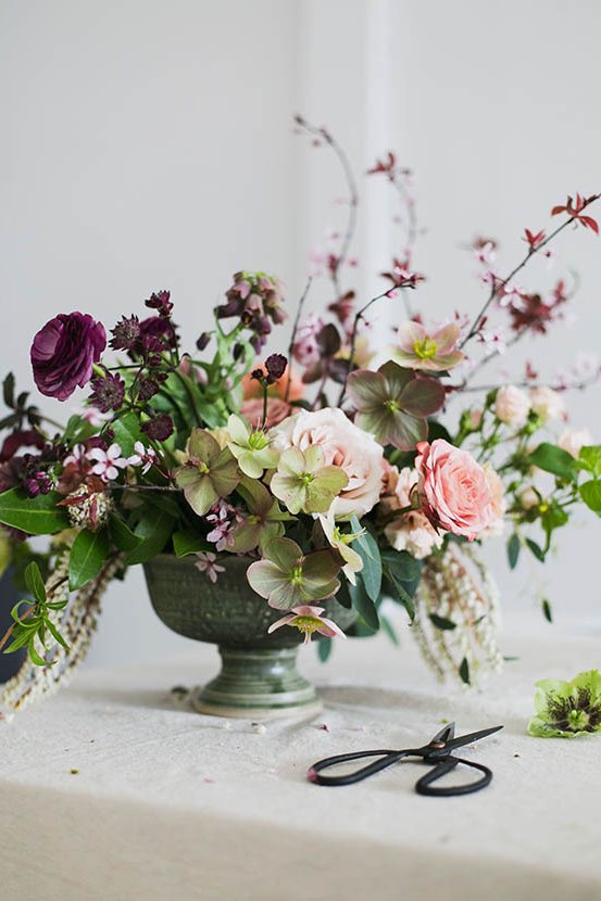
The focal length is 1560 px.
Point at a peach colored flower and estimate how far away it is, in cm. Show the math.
Position in the image: (338, 454)
Endpoints: (300, 413), (378, 498)
Size in pixels = √((378 - 300)² + (498 - 413)²) = 115 px
True size ≈ 9.5 cm
Depth = focal length × true size / size in pixels = 1560 × 9.5 / 115 = 128.9 cm
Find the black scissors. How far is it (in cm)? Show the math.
Position in the image: (426, 753)
Endpoints: (307, 775), (487, 766)
Size in pixels = √((487 - 307)² + (775 - 766)²) = 180 px
True size ≈ 13.9 cm
Depth = focal length × true size / size in pixels = 1560 × 13.9 / 180 = 120.5 cm
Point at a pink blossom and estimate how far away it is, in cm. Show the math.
Position in the image: (455, 490)
Endpoints: (424, 441), (481, 532)
Size in pixels = √((481 - 424)² + (532 - 441)²) = 107 px
True size ≈ 8.9 cm
Depth = focal length × true size / size in pixels = 1560 × 8.9 / 107 = 129.8 cm
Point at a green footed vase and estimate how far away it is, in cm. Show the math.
Position in the image: (237, 638)
Endpoints: (159, 556), (311, 714)
Size in pixels = √((311 - 159)² + (714 - 556)²) = 219 px
True size ≈ 19.9 cm
Depth = focal length × true size / size in pixels = 1560 × 19.9 / 219 = 141.8 cm
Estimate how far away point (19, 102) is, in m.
1.936
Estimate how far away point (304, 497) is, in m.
1.245
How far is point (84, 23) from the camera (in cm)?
203.1
